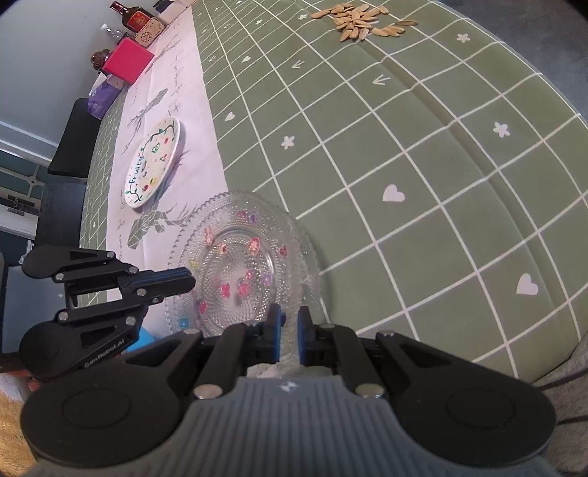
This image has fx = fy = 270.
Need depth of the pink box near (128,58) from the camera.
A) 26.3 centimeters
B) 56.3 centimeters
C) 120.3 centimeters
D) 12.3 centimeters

B

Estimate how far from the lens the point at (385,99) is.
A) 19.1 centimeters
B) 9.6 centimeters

A

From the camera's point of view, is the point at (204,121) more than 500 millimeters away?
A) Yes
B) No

B

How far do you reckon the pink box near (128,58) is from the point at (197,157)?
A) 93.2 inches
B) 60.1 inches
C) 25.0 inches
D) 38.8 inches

C

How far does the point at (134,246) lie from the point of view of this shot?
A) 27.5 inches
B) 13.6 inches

B

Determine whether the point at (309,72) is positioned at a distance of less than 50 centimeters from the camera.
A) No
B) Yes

B

